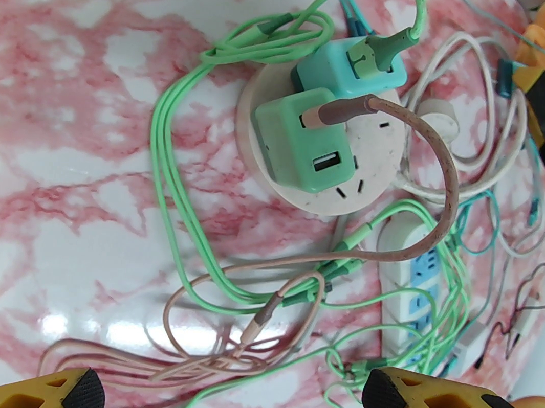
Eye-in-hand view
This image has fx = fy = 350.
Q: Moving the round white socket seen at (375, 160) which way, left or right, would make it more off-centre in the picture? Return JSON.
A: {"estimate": "right"}
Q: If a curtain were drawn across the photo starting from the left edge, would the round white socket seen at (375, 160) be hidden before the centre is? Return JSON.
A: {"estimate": "no"}
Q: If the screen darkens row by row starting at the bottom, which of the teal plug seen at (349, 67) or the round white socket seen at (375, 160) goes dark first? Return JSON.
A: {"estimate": "the round white socket"}
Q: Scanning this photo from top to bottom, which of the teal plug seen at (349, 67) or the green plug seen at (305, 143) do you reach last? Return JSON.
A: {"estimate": "the green plug"}
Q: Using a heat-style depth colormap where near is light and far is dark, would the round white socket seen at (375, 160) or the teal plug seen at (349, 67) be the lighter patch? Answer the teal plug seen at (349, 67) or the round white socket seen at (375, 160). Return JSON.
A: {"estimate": "the teal plug"}
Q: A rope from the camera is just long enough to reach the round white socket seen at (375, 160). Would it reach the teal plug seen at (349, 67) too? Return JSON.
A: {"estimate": "yes"}
